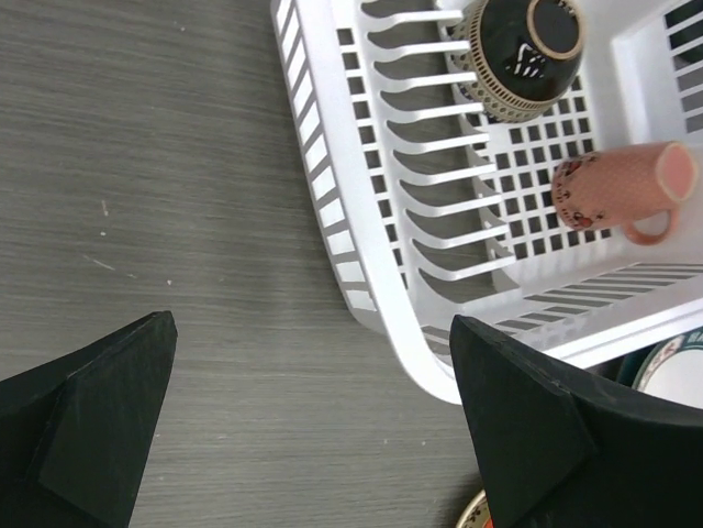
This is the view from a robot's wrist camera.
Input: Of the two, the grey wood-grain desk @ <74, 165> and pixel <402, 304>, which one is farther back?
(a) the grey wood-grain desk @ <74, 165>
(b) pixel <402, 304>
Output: (a) the grey wood-grain desk @ <74, 165>
